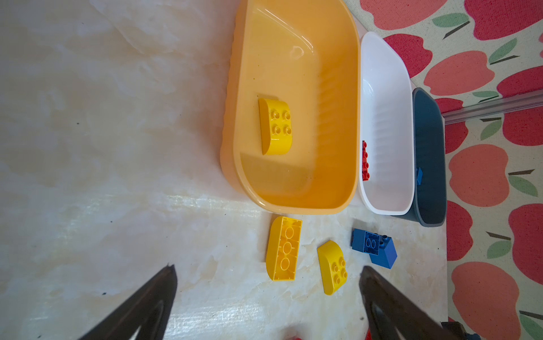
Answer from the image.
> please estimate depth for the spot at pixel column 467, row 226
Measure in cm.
60.2 cm.
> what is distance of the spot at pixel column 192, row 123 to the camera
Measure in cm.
19.0 cm.
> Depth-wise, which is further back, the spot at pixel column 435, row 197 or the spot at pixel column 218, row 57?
The spot at pixel column 435, row 197.
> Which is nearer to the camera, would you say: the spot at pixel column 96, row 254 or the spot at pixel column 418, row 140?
The spot at pixel column 96, row 254.
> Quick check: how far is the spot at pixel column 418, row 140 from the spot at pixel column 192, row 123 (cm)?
51.0 cm.
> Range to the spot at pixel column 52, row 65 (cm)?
13.8 cm.
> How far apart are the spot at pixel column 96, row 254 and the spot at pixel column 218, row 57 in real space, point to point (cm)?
20.2 cm.
